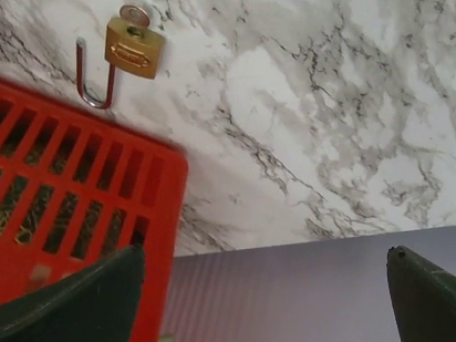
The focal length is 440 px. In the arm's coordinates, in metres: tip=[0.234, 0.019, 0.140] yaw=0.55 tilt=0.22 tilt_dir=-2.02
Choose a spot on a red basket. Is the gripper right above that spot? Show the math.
Red basket: at (100, 187)
Spot straight below the gripper: (318, 23)
Gap right in the picture ~ -0.129 m
Gap up in the picture ~ -0.094 m
Picture right, in the arm's axes = (cos(yaw), sin(yaw)) = (cos(0.55), sin(0.55)) = (0.853, 0.523)
Picture up, in the arm's axes = (-sin(yaw), cos(yaw)) = (-0.523, 0.853)
Move = gap right * picture right + gap up * picture up = -0.129 * (0.853, 0.523) + (-0.094) * (-0.523, 0.853) = (-0.061, -0.148) m
Goal = tip + move = (0.234, 0.019) + (-0.061, -0.148) = (0.173, -0.129) m
Distance to move = sqrt((-0.061)**2 + (-0.148)**2) = 0.160 m
Lined up (within 0.02 m)? 0.160 >= 0.02, so no
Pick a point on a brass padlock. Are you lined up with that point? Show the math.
Brass padlock: at (134, 47)
Spot straight below the gripper: (318, 23)
Gap right in the picture ~ -0.098 m
Gap up in the picture ~ -0.014 m
Picture right, in the arm's axes = (cos(yaw), sin(yaw)) = (cos(0.55), sin(0.55)) = (0.853, 0.523)
Picture up, in the arm's axes = (-sin(yaw), cos(yaw)) = (-0.523, 0.853)
Move = gap right * picture right + gap up * picture up = -0.098 * (0.853, 0.523) + (-0.014) * (-0.523, 0.853) = (-0.076, -0.063) m
Goal = tip + move = (0.234, 0.019) + (-0.076, -0.063) = (0.158, -0.044) m
Distance to move = sqrt((-0.076)**2 + (-0.063)**2) = 0.099 m
Lined up (within 0.02 m)? 0.099 >= 0.02, so no
